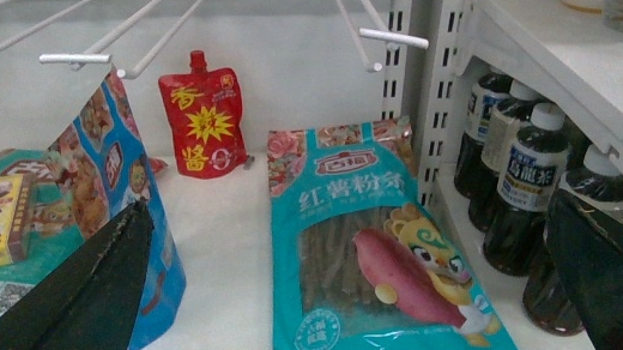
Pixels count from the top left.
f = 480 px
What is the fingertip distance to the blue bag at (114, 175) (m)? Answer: It's 0.337 metres.
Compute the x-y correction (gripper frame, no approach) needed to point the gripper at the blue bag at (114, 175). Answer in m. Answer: It's 0.160 metres left and 0.174 metres down in the gripper's frame.
